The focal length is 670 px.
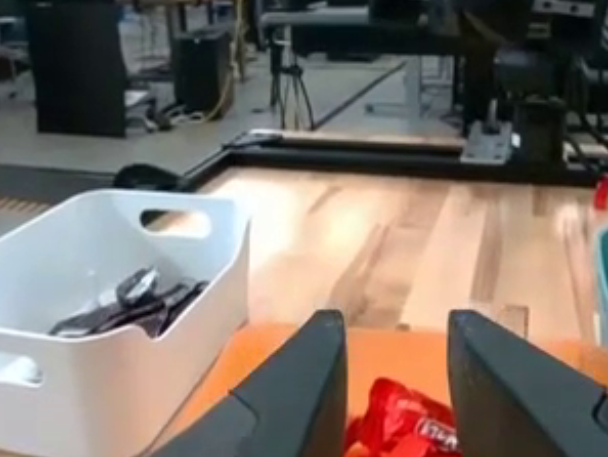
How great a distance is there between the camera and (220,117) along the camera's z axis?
4.799 m

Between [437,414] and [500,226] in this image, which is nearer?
[437,414]

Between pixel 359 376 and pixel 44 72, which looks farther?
pixel 44 72

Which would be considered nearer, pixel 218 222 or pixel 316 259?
pixel 218 222

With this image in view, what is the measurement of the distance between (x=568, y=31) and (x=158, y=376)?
1.279 feet

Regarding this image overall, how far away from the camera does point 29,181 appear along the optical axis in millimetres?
3671

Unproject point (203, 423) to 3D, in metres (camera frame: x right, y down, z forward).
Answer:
(-0.010, 0.020, 0.069)

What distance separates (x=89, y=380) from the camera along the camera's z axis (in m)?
0.314

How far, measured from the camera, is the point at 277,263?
0.560m

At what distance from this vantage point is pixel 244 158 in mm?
819

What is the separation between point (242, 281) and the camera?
45.6 cm

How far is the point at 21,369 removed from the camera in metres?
0.331

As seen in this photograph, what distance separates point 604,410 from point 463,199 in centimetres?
63.1

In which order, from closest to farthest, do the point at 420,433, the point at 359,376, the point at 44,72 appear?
the point at 420,433 < the point at 359,376 < the point at 44,72

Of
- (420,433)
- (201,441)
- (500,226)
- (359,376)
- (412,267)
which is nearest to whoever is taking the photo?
(201,441)

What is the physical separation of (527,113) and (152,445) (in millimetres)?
528

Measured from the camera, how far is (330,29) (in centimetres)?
111.8

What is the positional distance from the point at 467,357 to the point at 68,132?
15.789 ft

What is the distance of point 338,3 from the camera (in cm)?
124.0

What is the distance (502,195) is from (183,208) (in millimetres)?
358

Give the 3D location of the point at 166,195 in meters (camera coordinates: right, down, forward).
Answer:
(-0.099, -0.024, 0.486)

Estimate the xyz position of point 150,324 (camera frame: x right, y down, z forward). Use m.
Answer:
(-0.098, 0.061, 0.431)

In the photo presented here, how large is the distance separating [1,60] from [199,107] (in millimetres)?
2060
